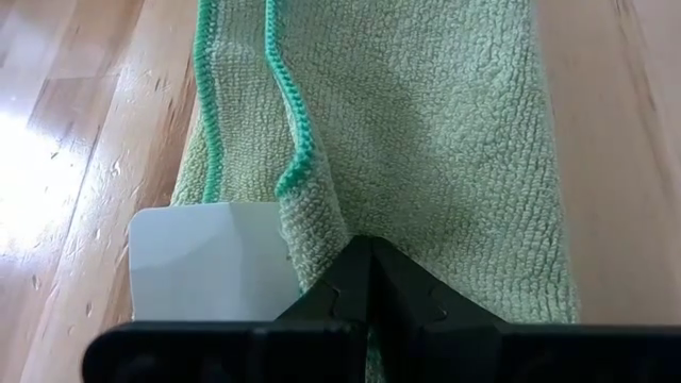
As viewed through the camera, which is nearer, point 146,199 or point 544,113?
point 544,113

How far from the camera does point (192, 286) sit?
0.108m

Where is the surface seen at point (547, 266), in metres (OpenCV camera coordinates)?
(0.060, 0.021, 0.100)

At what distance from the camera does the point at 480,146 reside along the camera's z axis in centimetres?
11.4

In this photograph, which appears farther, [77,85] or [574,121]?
[77,85]

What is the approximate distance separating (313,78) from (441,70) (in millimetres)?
48

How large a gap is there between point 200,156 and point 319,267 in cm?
6.5

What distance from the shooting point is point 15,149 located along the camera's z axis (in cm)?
15.7

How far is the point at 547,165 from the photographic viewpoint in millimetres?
108

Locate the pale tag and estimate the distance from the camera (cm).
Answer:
(208, 261), 10.9 cm

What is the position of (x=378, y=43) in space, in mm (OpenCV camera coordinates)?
(14, -59, 133)

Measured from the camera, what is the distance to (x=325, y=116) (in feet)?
0.409

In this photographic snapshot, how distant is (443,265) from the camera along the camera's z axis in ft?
0.351

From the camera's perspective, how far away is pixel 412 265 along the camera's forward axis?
0.082 metres

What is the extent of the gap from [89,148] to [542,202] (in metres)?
0.180

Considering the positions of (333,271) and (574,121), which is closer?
(333,271)

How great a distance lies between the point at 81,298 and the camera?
0.127 m

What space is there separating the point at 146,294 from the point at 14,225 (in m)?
0.085
